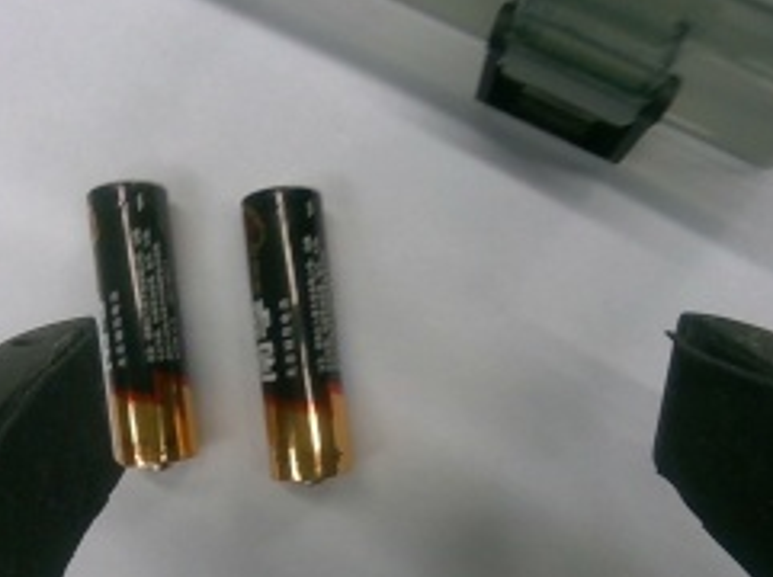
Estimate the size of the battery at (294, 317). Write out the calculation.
Actual size: about 5.0 cm
Edge pixels: (280, 187), (313, 483)
Size in pixels = sqrt((313 - 280)^2 + (483 - 187)^2) = 298 px
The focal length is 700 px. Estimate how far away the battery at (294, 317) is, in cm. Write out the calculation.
Depth = focal length * actual size / size in pixels = 700 * 5.0 / 298 = 11.7 cm
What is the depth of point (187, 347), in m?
0.131
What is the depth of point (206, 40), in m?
0.129
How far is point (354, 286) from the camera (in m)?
0.127
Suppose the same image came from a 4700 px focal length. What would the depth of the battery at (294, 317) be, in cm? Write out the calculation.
Depth = focal length * actual size / size in pixels = 4700 * 5.0 / 298 = 78.9 cm
